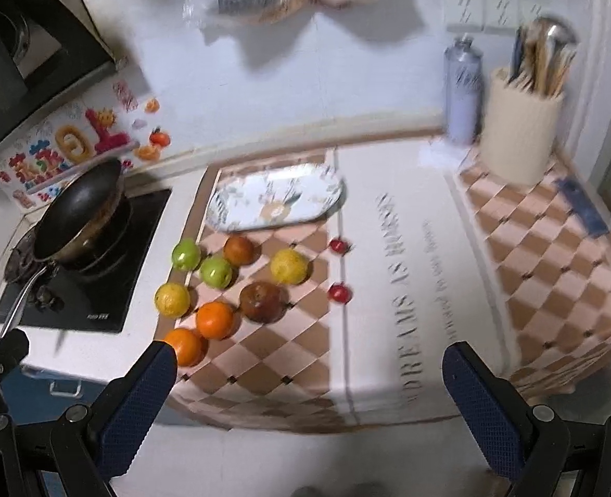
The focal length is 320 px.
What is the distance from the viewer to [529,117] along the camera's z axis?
16.33 inches

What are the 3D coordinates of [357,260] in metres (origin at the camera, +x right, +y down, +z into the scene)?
(0.085, 0.019, 0.519)

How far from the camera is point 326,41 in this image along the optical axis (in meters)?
0.55

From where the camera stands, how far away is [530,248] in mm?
448

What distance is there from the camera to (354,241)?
21.43 inches

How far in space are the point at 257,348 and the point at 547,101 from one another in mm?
620

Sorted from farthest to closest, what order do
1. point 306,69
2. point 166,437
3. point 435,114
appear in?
point 166,437 > point 435,114 > point 306,69

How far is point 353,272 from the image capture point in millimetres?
507

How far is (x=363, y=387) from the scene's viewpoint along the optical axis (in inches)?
15.59

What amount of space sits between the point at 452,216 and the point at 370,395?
1.098 ft

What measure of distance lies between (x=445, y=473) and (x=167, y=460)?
1095 millimetres

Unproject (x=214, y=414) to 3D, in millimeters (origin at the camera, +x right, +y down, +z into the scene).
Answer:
(-167, 303, 516)

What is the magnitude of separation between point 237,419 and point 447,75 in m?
0.79

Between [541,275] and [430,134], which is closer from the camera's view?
[541,275]

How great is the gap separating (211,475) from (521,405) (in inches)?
52.18

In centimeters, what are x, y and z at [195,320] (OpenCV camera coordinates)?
(-17.2, 11.2, 47.4)

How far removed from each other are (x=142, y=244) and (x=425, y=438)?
3.533ft

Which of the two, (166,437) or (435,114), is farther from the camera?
(166,437)

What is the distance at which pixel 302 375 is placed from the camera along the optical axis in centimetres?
42.4

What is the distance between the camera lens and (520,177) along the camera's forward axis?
20.16 inches

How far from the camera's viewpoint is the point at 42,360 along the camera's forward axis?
0.54 meters

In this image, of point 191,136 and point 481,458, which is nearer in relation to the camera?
point 191,136

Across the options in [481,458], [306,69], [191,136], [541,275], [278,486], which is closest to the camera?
[541,275]
